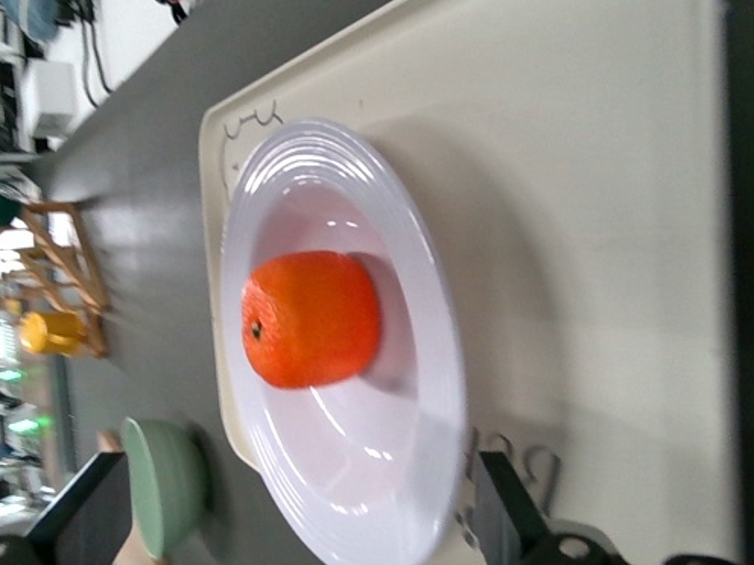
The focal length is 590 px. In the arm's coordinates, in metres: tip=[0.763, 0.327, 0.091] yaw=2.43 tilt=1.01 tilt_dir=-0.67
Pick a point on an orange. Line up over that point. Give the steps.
Orange: at (310, 307)
Spot straight below the gripper: (468, 420)
Gap right in the image ≈ -0.093 m
Gap up in the image ≈ 0.023 m
Image right, in the arm's axes = (cos(yaw), sin(yaw)) = (cos(2.43), sin(2.43)) = (-0.757, 0.653)
Image up, in the arm's axes = (-sin(yaw), cos(yaw)) = (-0.653, -0.757)
Move = gap right × image right + gap up × image up = -0.093 × (-0.757, 0.653) + 0.023 × (-0.653, -0.757) = (0.055, -0.078) m
Goal = tip + move = (0.763, 0.327) + (0.055, -0.078) = (0.818, 0.249) m
Length of the move = √(0.055² + (-0.078)²) = 0.095 m
Lined up to begin with (within 0.02 m)? 0.095 ≥ 0.02, so no
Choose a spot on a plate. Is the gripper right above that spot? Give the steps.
Plate: at (361, 453)
Spot straight below the gripper: (468, 420)
Gap right in the image ≈ -0.113 m
Gap up in the image ≈ -0.070 m
Image right, in the arm's axes = (cos(yaw), sin(yaw)) = (cos(2.43), sin(2.43)) = (-0.757, 0.653)
Image up, in the arm's axes = (-sin(yaw), cos(yaw)) = (-0.653, -0.757)
Move = gap right × image right + gap up × image up = -0.113 × (-0.757, 0.653) + (-0.070) × (-0.653, -0.757) = (0.131, -0.021) m
Goal = tip + move = (0.763, 0.327) + (0.131, -0.021) = (0.894, 0.306) m
Length of the move = √(0.131² + (-0.021)²) = 0.133 m
Lined up (within 0.02 m)? 0.133 ≥ 0.02, so no
